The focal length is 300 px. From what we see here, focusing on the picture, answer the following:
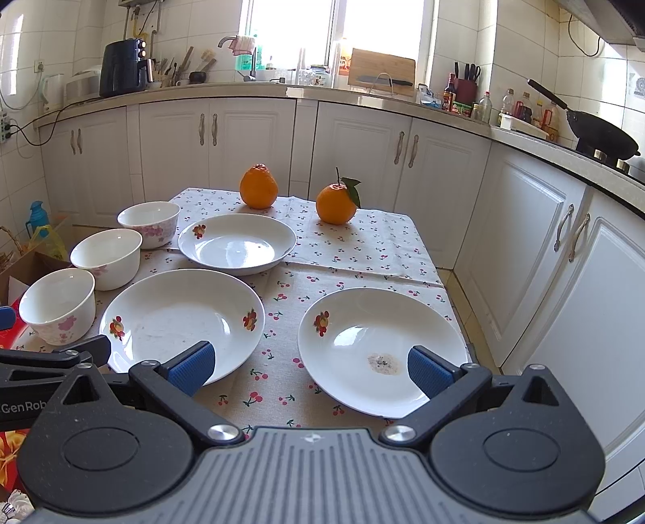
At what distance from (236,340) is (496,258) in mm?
1068

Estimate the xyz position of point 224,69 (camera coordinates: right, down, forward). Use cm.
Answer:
(-50.8, -119.4, 137.8)

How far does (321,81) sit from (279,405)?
1561 millimetres

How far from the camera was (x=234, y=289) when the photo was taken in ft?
1.149

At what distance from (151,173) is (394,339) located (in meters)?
1.407

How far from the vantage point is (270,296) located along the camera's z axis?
0.388 metres

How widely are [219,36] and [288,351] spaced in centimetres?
181.9

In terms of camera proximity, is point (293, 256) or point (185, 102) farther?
point (185, 102)

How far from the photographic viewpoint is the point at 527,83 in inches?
39.56

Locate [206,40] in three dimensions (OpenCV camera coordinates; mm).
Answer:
(-619, -1374, 1267)

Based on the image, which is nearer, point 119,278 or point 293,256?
point 119,278

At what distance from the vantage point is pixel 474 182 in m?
1.157

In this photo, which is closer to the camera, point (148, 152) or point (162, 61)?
point (148, 152)

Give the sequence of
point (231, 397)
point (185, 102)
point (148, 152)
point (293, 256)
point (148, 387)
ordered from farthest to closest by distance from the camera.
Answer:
point (148, 152)
point (185, 102)
point (293, 256)
point (231, 397)
point (148, 387)

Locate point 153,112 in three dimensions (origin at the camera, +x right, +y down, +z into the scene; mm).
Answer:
(-731, -754, 1090)

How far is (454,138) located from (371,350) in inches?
44.40

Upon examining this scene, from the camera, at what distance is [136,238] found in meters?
0.383

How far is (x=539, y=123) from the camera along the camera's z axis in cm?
105.7

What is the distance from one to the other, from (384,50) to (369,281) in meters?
1.619

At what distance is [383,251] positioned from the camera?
1.751 feet

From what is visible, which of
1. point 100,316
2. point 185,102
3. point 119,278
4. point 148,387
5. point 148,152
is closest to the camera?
point 148,387

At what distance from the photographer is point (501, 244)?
97.7 cm

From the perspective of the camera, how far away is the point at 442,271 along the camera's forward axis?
1433 mm
